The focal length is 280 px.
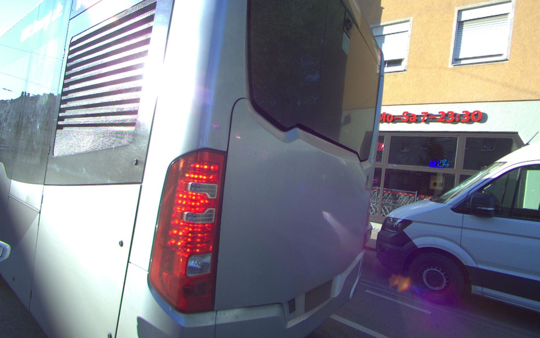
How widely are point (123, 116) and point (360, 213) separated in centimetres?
199

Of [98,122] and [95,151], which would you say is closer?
[95,151]

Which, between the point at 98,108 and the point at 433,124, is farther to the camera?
the point at 433,124

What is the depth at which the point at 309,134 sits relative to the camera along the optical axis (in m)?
1.63

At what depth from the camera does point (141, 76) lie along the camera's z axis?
1417mm

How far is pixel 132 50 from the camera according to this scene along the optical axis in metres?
1.49

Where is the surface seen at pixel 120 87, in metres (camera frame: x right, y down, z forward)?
(-0.83, -0.47, 1.52)

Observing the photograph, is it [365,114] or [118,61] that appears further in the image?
[365,114]

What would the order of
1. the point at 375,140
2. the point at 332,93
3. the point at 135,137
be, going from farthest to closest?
the point at 375,140
the point at 332,93
the point at 135,137

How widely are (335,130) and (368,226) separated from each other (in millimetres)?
1278

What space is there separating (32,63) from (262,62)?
2453mm

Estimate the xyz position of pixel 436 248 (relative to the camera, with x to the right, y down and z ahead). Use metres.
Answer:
(2.40, 1.00, 4.03)

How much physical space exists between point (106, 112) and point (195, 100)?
71 cm

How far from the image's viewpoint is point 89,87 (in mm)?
1899

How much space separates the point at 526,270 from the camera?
3.45 meters

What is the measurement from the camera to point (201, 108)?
1.16 meters

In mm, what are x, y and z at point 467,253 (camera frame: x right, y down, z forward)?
(2710, 1028, 3844)

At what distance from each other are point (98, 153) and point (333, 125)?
4.68 feet

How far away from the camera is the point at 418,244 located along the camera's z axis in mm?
4199

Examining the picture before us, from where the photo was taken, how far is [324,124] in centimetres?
179

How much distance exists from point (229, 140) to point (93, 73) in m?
1.39

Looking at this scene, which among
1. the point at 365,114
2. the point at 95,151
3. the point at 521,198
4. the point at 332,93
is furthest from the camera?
the point at 521,198

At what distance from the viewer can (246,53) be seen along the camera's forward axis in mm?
1136
